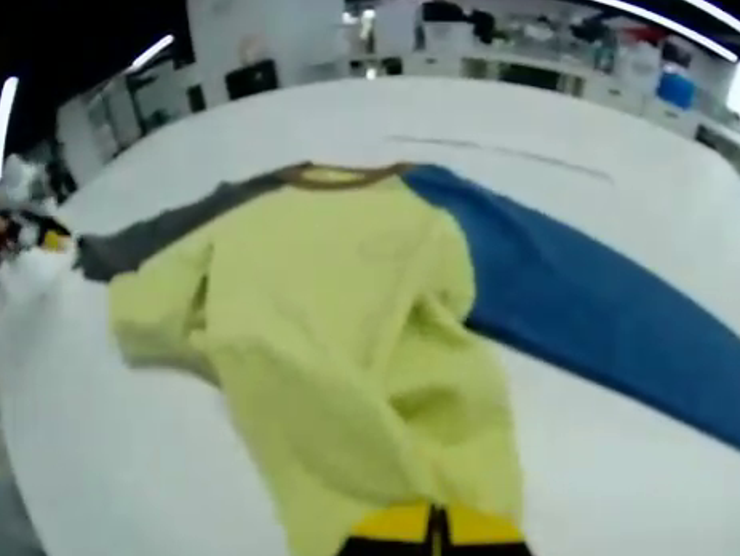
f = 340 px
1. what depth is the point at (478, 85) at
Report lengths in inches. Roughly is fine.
From where the picture was taken, the point at (478, 85) is about 30 inches away.
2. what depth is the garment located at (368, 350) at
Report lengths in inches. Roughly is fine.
From where the picture was taken, the garment located at (368, 350) is about 6 inches away.
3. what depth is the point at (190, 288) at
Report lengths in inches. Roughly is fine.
From where the picture was taken, the point at (190, 288) is about 8 inches away.
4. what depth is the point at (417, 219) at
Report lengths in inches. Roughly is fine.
From where the picture was taken, the point at (417, 219) is about 10 inches away.
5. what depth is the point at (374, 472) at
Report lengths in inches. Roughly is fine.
From where the picture was taken, the point at (374, 472) is about 5 inches away.
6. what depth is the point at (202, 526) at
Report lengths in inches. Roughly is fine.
From where the picture was taken, the point at (202, 526) is about 5 inches away.
